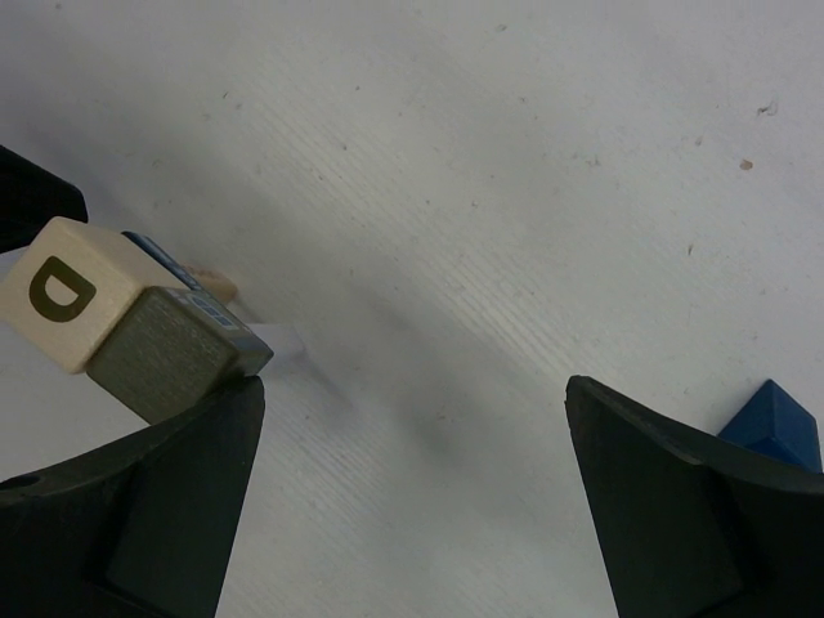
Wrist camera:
(1) If the loose blue block at column 771, row 422 were nudged slightly rightward in the image, would it get farther sideways from the cube at column 120, row 323?
Solution: yes
(2) Does a rightward nudge carry the cube at column 120, row 323 away from the centre or toward the centre of the image?
Solution: toward the centre
(3) For a narrow frame that holds only half the photo, right or left, which half should go in so the loose blue block at column 771, row 422 is included?
Solution: right
